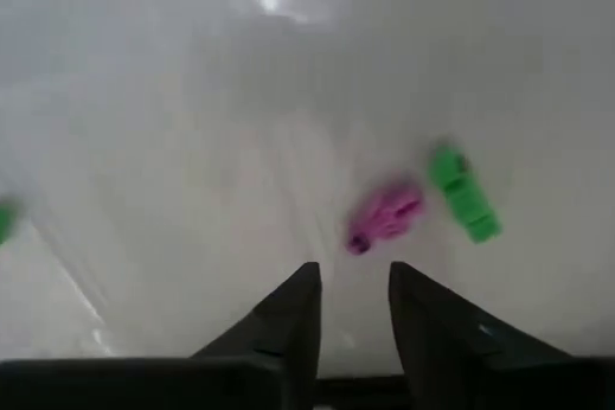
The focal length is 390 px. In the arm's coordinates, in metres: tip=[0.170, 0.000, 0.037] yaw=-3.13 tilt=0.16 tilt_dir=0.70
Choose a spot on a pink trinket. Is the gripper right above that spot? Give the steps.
Pink trinket: pixel (384, 216)
Spot straight below the gripper: (357, 235)
Gap right in the picture ~ 0.008 m
Gap up in the picture ~ 0.008 m
Picture right, in the arm's axes = (cos(yaw), sin(yaw)) = (cos(-3.13), sin(-3.13)) = (-1.000, -0.012)
Picture up, in the arm's axes = (-sin(yaw), cos(yaw)) = (0.012, -1.000)
Move = gap right * picture right + gap up * picture up = 0.008 * (-1.000, -0.012) + 0.008 * (0.012, -1.000) = (-0.008, -0.008) m
Goal = tip + move = (0.170, 0.000) + (-0.008, -0.008) = (0.162, -0.008) m
Distance to move = sqrt((-0.008)**2 + (-0.008)**2) = 0.011 m
Lined up (within 0.02 m)? 0.011 < 0.02, so yes
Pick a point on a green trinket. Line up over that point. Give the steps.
Green trinket: pixel (465, 192)
Spot straight below the gripper: (357, 235)
Gap right in the picture ~ 0.033 m
Gap up in the picture ~ 0.018 m
Picture right, in the arm's axes = (cos(yaw), sin(yaw)) = (cos(-3.13), sin(-3.13)) = (-1.000, -0.012)
Picture up, in the arm's axes = (-sin(yaw), cos(yaw)) = (0.012, -1.000)
Move = gap right * picture right + gap up * picture up = 0.033 * (-1.000, -0.012) + 0.018 * (0.012, -1.000) = (-0.033, -0.018) m
Goal = tip + move = (0.170, 0.000) + (-0.033, -0.018) = (0.137, -0.018) m
Distance to move = sqrt((-0.033)**2 + (-0.018)**2) = 0.038 m
Already lined up (within 0.02 m)? 0.038 >= 0.02, so no
